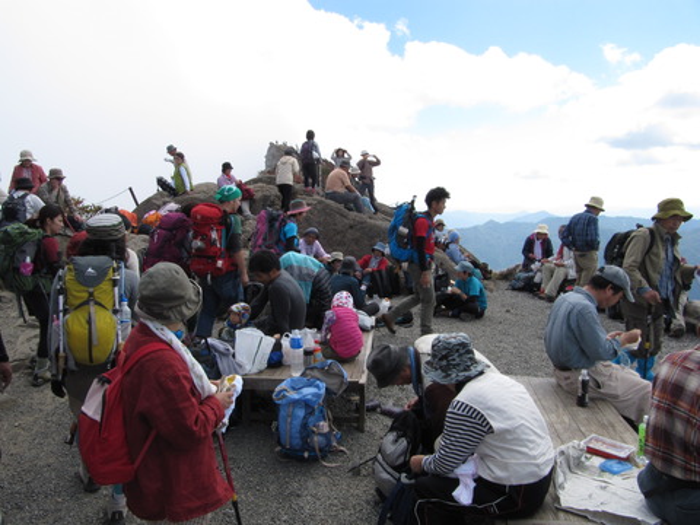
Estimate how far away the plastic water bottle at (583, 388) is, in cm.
405.5
